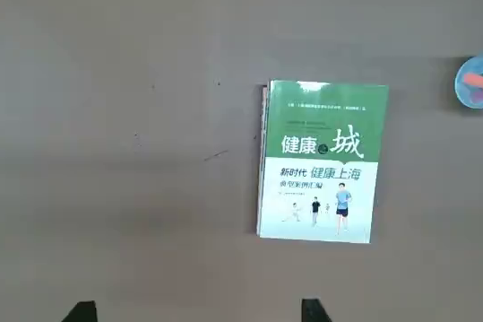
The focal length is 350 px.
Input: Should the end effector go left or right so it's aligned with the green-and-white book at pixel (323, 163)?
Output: It's right for the green-and-white book at pixel (323, 163).
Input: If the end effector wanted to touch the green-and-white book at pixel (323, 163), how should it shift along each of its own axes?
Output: Move the gripper 16.0 cm right, 3.6 cm up and 37.6 cm forward.
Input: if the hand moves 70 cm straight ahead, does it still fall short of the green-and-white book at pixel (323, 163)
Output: No.
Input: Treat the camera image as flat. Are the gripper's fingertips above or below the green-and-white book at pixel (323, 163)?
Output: The gripper's fingertips appear below the green-and-white book at pixel (323, 163) in the camera image.
